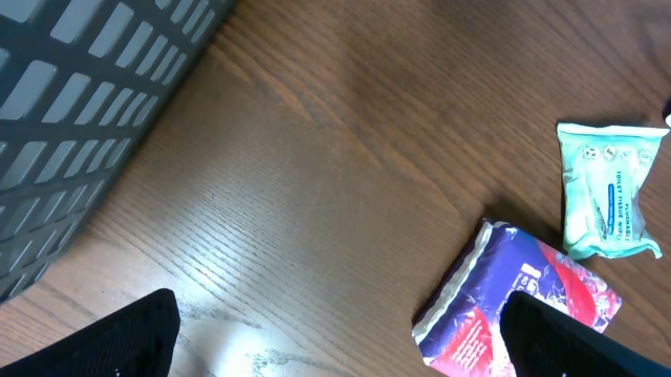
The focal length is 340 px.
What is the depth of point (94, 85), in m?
0.163
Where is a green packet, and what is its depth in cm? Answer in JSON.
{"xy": [609, 153], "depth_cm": 30.2}
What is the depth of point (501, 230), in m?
0.278
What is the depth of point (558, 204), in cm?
32.4
